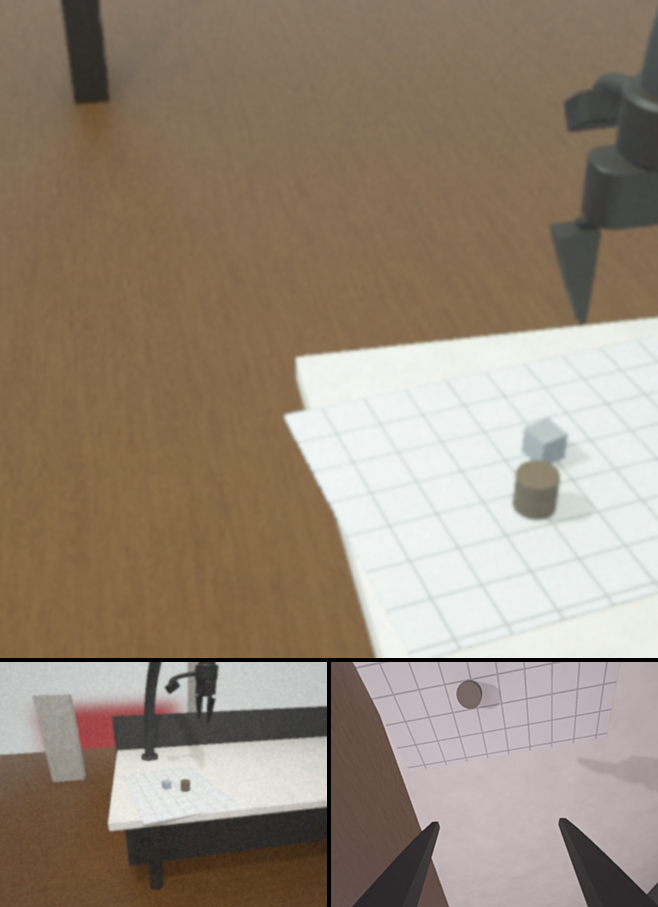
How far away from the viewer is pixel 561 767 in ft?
1.202

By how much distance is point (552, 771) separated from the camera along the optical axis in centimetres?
37.1

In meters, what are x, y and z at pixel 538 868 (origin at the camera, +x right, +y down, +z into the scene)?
(0.145, 0.275, 0.566)

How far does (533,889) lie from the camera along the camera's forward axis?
2.086ft

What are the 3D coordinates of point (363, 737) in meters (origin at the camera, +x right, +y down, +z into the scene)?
(-0.877, -0.313, 1.201)

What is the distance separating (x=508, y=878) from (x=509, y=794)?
0.351 m

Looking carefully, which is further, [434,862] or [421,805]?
[434,862]

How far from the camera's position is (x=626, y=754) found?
0.354m

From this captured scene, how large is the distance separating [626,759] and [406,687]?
0.435 m

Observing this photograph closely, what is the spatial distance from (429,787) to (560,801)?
11.94 inches

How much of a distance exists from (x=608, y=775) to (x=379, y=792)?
5.226 ft

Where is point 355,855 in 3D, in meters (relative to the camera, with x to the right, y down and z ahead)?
(-1.451, 0.742, 1.860)

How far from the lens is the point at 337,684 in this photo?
1033mm

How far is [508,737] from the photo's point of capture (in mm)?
327

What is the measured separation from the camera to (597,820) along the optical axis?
1.487 feet

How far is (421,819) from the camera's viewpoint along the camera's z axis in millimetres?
434

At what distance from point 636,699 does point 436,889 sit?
2673mm

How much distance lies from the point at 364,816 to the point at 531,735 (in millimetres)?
1778

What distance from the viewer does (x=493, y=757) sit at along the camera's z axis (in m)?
0.351
